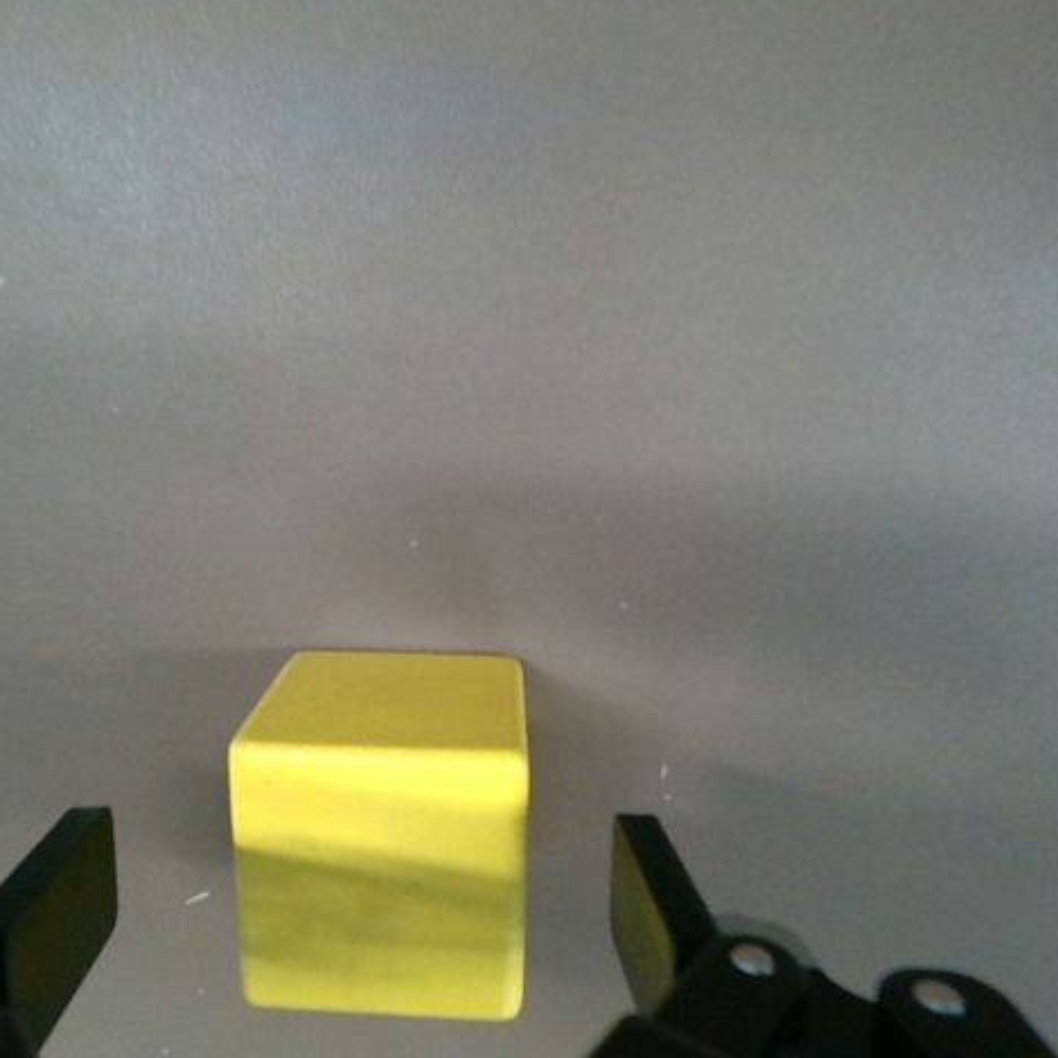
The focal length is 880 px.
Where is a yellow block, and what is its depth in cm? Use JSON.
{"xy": [375, 763], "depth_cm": 14.0}
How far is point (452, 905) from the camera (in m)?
0.142
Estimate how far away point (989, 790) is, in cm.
18.2
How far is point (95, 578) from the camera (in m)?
0.190
